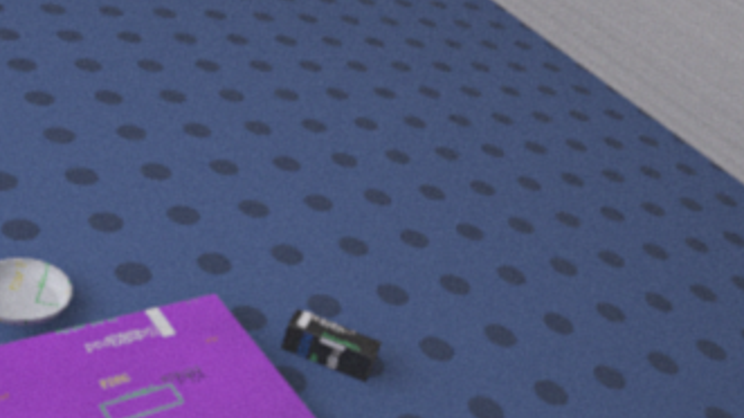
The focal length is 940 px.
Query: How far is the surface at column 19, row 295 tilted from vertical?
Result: 90 deg.
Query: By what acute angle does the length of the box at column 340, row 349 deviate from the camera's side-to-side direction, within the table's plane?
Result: 14 deg.
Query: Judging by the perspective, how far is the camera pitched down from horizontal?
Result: 31 deg.
